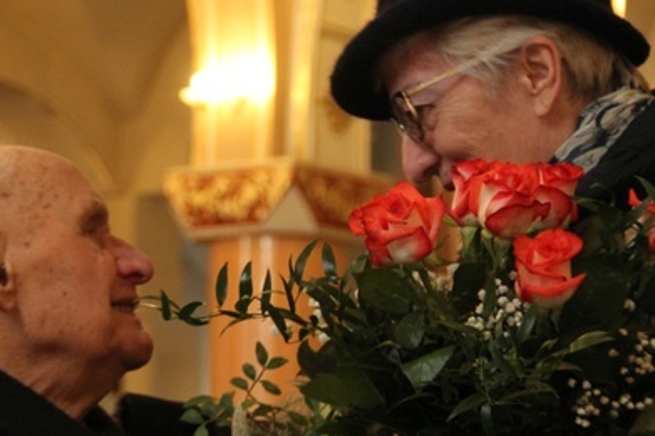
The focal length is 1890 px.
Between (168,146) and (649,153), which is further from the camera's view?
(168,146)

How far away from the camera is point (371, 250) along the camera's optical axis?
2106 millimetres

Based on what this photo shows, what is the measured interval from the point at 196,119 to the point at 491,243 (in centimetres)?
953

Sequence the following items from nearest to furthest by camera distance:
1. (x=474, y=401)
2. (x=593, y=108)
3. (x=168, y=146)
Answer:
1. (x=474, y=401)
2. (x=593, y=108)
3. (x=168, y=146)

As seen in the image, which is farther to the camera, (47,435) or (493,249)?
(47,435)

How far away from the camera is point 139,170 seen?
641 inches

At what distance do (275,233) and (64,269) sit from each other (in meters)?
8.32

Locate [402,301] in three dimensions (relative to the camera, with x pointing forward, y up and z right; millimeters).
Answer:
(2052, -90, 82)

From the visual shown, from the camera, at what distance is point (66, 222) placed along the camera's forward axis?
9.61 ft

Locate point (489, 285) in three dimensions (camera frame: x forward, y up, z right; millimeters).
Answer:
(2009, -72, 172)

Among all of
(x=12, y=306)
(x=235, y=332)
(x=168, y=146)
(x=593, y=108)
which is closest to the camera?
(x=593, y=108)

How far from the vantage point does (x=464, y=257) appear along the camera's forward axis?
2062 mm

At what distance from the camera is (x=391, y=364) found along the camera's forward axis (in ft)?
6.77

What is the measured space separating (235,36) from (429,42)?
880cm

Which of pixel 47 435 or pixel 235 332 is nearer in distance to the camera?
pixel 47 435

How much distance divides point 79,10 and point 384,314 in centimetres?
1394

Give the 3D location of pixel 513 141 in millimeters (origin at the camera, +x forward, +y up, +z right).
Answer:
(2499, 100, 245)

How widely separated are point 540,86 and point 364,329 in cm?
55

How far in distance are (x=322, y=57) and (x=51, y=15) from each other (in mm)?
5286

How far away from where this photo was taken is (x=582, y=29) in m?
2.50

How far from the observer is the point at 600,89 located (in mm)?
2517

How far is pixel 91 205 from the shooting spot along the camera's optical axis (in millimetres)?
2969

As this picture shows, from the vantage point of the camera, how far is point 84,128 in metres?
16.1
